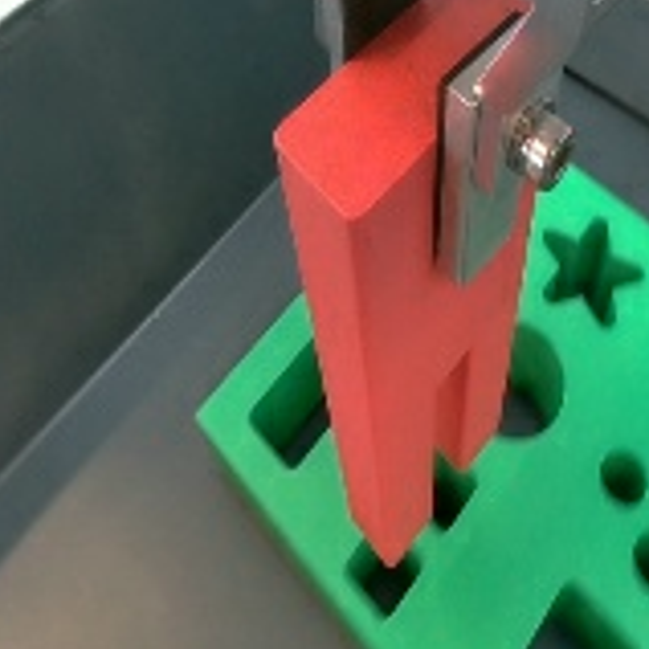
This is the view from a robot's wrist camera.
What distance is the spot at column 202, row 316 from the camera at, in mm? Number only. 417
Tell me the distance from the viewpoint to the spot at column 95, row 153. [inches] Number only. 14.5
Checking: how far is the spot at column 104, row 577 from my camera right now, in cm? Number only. 35.4
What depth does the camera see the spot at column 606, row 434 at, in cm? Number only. 29.6
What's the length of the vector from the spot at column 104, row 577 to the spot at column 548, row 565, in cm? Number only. 23.2
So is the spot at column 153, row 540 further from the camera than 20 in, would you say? No
